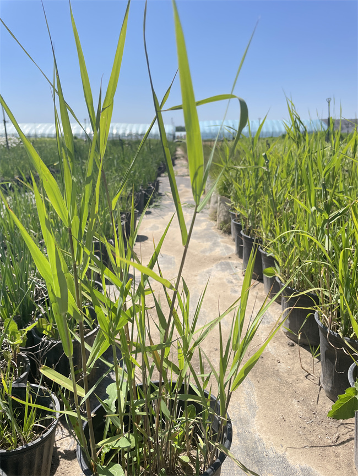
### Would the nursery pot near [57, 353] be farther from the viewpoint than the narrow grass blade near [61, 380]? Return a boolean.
true

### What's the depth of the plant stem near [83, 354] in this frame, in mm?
803 mm

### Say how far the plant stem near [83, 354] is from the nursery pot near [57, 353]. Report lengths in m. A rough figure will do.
0.63 m

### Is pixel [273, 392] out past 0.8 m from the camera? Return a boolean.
true

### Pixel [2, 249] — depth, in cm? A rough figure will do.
133 cm

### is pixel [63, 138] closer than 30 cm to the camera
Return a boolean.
false

